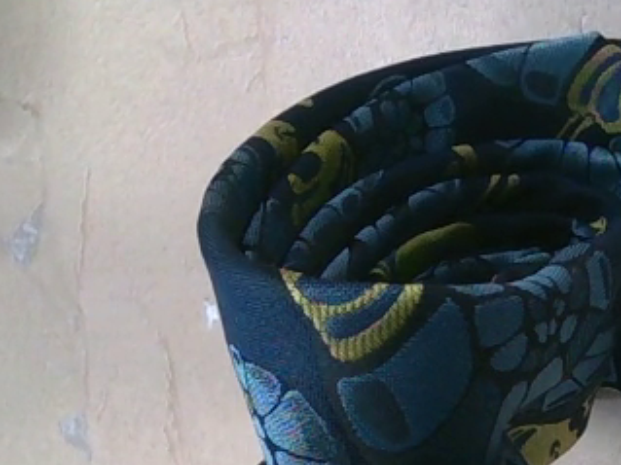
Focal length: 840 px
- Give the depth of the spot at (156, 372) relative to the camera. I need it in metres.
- Roughly 0.279 m.
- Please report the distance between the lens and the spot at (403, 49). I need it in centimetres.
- Roughly 21.0 cm.
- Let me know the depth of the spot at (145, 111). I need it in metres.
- Roughly 0.266 m.
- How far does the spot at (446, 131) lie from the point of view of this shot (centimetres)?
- Roughly 16.5 cm.
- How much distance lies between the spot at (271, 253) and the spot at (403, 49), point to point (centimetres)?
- Roughly 10.0 cm.
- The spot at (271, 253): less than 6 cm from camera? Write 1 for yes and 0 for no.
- 0
